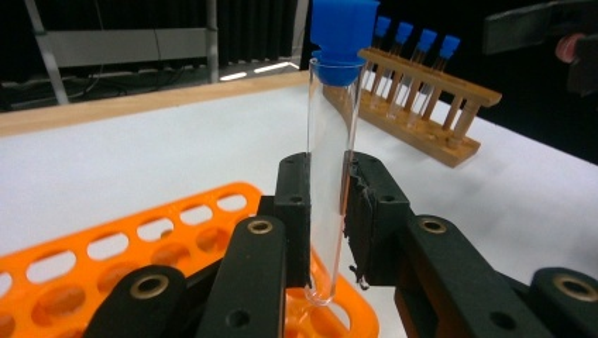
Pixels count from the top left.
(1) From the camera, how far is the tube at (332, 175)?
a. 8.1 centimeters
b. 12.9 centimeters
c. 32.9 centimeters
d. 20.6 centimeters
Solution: a
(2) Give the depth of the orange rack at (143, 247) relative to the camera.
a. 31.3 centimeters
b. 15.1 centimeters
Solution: b
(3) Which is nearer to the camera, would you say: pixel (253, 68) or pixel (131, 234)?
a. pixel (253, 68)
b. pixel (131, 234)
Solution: b
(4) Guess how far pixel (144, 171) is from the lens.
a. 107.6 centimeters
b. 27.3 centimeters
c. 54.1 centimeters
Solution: b
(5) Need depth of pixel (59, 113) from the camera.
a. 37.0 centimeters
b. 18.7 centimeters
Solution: a
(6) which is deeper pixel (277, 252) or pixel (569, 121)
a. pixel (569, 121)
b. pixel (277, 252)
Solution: a
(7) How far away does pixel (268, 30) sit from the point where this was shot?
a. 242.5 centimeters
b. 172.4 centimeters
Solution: a
